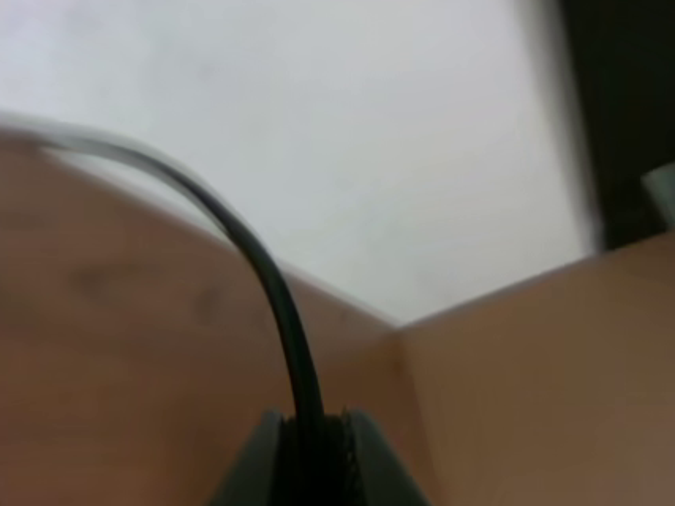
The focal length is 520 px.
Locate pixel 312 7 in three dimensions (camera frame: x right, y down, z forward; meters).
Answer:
(-0.018, -0.168, 0.350)

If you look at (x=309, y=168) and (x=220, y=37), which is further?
(x=309, y=168)

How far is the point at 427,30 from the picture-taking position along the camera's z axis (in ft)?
1.28

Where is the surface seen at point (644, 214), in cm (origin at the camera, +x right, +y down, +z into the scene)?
(45.1, -5.7, 77.2)

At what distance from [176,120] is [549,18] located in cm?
30.7

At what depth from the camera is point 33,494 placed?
0.29 m

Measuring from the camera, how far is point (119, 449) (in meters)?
0.35

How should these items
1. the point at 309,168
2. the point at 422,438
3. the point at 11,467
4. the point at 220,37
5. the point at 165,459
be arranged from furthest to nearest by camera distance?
1. the point at 422,438
2. the point at 309,168
3. the point at 165,459
4. the point at 220,37
5. the point at 11,467

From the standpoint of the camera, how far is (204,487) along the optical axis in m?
0.41

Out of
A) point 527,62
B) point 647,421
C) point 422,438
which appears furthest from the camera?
point 422,438

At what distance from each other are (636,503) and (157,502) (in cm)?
68.0

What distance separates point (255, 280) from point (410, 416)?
1.369ft

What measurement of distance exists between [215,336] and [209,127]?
7.93 inches

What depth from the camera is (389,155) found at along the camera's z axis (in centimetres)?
51.5

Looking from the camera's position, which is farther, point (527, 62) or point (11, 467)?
point (527, 62)

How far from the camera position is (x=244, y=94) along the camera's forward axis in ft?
1.32

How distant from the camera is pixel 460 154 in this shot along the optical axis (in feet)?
1.77

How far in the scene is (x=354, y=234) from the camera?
2.084 feet

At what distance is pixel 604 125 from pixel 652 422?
45.8cm

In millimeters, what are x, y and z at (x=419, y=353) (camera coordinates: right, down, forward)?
(150, 185, 955)

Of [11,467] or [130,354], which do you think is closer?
[11,467]

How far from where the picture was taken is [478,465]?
843mm

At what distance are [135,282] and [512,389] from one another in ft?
2.15
